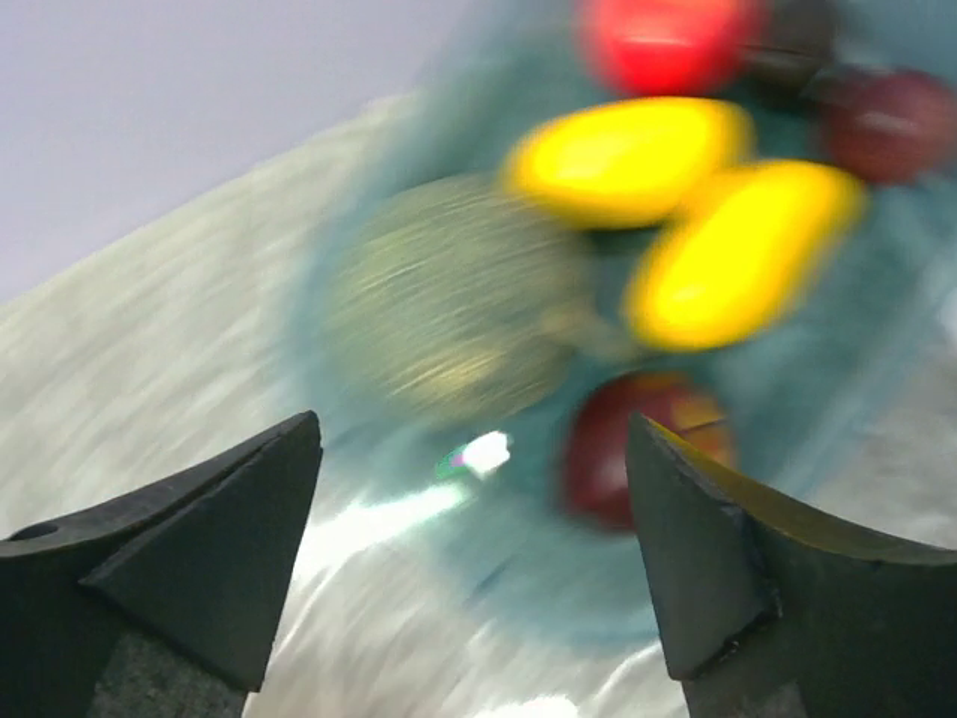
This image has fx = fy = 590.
A box must be placed so both the red apple at column 601, row 458 and the dull-green melon at column 449, row 298 are to its right in the image. Which one should it sit just beside, the red apple at column 601, row 458 or the dull-green melon at column 449, row 298? The dull-green melon.
In this photo, which edge of the dull-green melon at column 449, row 298 faces toward the red apple at column 601, row 458: left or right? Right.
